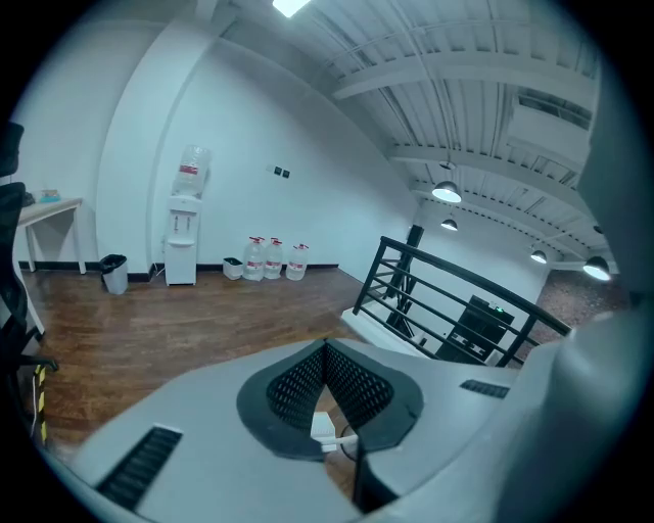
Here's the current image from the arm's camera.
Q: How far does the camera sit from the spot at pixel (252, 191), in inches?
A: 62.8 in
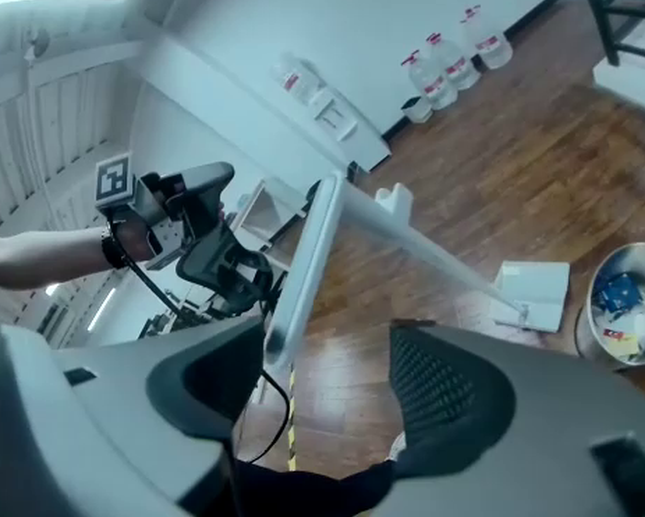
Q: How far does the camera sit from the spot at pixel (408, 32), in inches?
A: 40.7 in
